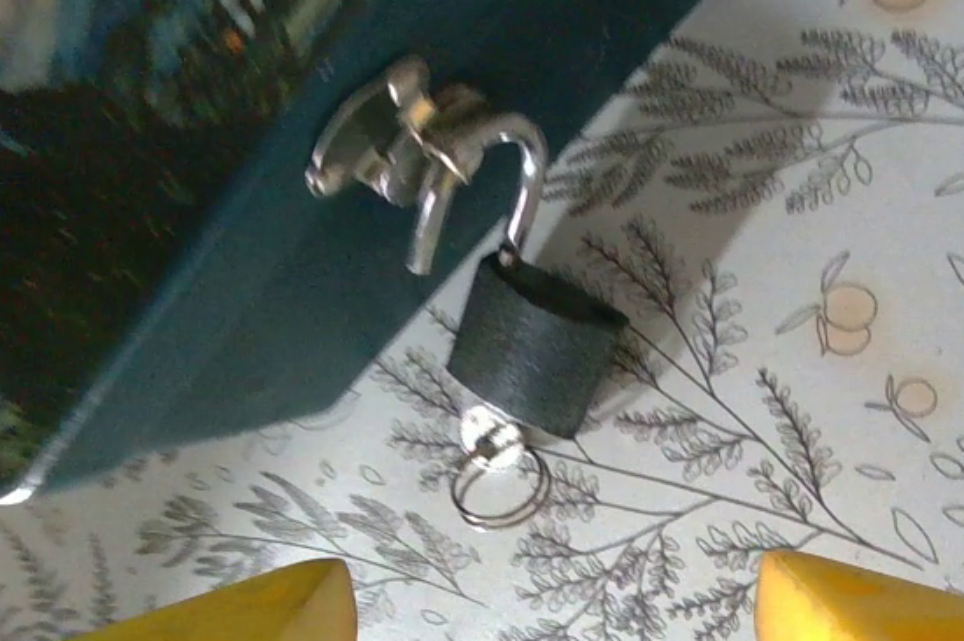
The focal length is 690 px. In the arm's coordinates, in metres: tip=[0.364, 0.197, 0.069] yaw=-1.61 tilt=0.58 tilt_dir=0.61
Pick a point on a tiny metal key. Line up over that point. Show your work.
Tiny metal key: at (491, 429)
Going straight down, the gripper lands at: (649, 501)
Offset right in the picture ≈ -0.036 m
Offset up in the picture ≈ 0.015 m
Picture right, in the arm's axes = (cos(yaw), sin(yaw)) = (cos(-1.61), sin(-1.61)) = (-0.039, -0.999)
Picture up, in the arm's axes = (-sin(yaw), cos(yaw)) = (0.999, -0.039)
Move = offset right × picture right + offset up × picture up = -0.036 × (-0.039, -0.999) + 0.015 × (0.999, -0.039) = (0.016, 0.035) m
Goal = tip + move = (0.364, 0.197) + (0.016, 0.035) = (0.380, 0.232) m
Length of the move = √(0.016² + 0.035²) = 0.038 m
Lined up before moving (within 0.02 m)? 0.038 ≥ 0.02, so no
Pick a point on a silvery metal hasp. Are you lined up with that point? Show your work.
Silvery metal hasp: at (381, 147)
Going straight down, the gripper lands at: (649, 501)
Offset right in the picture ≈ -0.021 m
Offset up in the picture ≈ 0.062 m
Picture right, in the arm's axes = (cos(yaw), sin(yaw)) = (cos(-1.61), sin(-1.61)) = (-0.039, -0.999)
Picture up, in the arm's axes = (-sin(yaw), cos(yaw)) = (0.999, -0.039)
Move = offset right × picture right + offset up × picture up = -0.021 × (-0.039, -0.999) + 0.062 × (0.999, -0.039) = (0.063, 0.019) m
Goal = tip + move = (0.364, 0.197) + (0.063, 0.019) = (0.427, 0.216) m
Length of the move = √(0.063² + 0.019²) = 0.066 m
Lined up (within 0.02 m)? 0.066 ≥ 0.02, so no
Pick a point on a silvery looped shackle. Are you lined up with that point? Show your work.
Silvery looped shackle: at (538, 363)
Going straight down, the gripper lands at: (649, 501)
Offset right in the picture ≈ -0.016 m
Offset up in the picture ≈ 0.030 m
Picture right, in the arm's axes = (cos(yaw), sin(yaw)) = (cos(-1.61), sin(-1.61)) = (-0.039, -0.999)
Picture up, in the arm's axes = (-sin(yaw), cos(yaw)) = (0.999, -0.039)
Move = offset right × picture right + offset up × picture up = -0.016 × (-0.039, -0.999) + 0.030 × (0.999, -0.039) = (0.031, 0.015) m
Goal = tip + move = (0.364, 0.197) + (0.031, 0.015) = (0.395, 0.212) m
Length of the move = √(0.031² + 0.015²) = 0.034 m
Lined up (within 0.02 m)? 0.034 ≥ 0.02, so no
